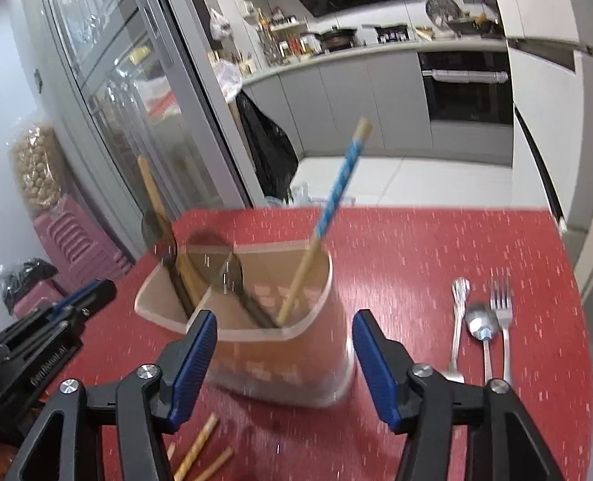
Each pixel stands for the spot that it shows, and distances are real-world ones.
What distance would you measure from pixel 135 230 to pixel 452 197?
1.547m

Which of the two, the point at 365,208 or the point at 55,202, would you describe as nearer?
the point at 365,208

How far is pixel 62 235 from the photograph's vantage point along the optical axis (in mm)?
1052

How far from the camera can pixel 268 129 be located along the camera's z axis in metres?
0.889

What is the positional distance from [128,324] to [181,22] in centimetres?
55.5

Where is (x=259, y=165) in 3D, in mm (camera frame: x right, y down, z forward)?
(-118, -244, 890)

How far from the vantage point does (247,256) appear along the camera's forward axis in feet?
0.735

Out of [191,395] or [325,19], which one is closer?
[191,395]

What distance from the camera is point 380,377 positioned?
3.18 inches

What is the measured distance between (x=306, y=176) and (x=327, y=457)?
1898 millimetres

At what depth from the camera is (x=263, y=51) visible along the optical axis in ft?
6.425

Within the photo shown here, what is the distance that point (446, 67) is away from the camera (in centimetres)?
121.1

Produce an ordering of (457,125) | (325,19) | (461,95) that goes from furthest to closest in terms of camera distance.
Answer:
(325,19)
(457,125)
(461,95)

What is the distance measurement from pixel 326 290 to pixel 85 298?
0.172m

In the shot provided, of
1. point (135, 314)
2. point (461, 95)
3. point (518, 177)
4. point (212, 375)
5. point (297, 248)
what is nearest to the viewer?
point (297, 248)

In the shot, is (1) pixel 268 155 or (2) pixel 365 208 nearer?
(2) pixel 365 208

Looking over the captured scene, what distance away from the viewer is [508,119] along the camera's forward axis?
1.163 metres

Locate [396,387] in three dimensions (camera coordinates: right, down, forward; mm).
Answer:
(30, 43, 71)

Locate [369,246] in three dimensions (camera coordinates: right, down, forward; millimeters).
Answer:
(101, 8, 379)

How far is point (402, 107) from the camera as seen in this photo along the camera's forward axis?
1537 millimetres

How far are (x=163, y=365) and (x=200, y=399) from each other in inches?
8.99

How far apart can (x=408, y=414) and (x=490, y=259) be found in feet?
1.001

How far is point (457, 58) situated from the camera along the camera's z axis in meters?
1.139
